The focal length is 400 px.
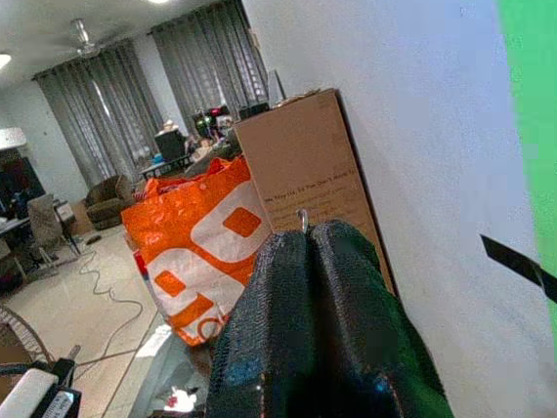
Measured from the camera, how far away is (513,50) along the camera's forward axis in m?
0.17

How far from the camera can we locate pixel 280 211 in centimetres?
63.0

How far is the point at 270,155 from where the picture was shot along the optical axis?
23.87 inches

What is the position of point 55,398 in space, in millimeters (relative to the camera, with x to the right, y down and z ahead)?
(-104, 89, 183)

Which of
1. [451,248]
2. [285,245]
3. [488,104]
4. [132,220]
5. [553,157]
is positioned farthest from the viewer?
[132,220]

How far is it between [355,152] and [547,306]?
0.42m

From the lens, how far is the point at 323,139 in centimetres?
59.4

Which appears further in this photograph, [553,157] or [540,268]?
[540,268]

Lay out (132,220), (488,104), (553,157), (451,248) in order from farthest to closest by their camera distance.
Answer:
(132,220) → (451,248) → (488,104) → (553,157)

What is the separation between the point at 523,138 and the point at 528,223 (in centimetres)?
4.8

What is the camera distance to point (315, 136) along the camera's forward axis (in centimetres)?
59.3

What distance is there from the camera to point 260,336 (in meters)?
0.06

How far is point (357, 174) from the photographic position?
0.61 metres

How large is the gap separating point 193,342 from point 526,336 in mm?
646

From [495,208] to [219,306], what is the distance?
1.988ft

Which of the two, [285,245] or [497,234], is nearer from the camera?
[285,245]

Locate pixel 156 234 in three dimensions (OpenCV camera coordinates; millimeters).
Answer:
(-227, 48, 735)

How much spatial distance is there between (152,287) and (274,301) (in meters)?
0.76

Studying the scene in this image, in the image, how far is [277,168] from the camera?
611 mm

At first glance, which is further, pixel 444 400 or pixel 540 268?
pixel 540 268

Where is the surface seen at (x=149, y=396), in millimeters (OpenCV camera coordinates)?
(-232, 338, 714)

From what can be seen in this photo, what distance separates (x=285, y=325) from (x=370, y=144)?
1.568 ft

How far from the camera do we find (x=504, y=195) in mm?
220
